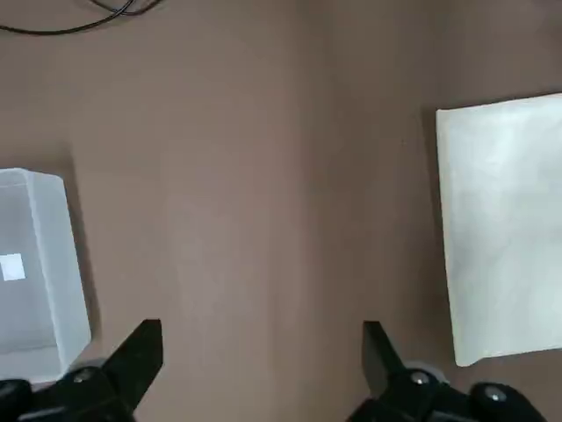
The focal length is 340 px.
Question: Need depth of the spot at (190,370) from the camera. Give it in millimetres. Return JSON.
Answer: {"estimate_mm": 629}

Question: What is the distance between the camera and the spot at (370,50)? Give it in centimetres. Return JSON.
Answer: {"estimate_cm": 59.1}

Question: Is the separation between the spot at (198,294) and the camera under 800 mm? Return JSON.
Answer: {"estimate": true}

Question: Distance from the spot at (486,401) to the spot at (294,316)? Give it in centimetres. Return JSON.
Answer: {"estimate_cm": 55.9}

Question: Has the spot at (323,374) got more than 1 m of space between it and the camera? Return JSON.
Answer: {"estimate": false}

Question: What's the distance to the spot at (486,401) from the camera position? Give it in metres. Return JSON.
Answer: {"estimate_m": 0.086}

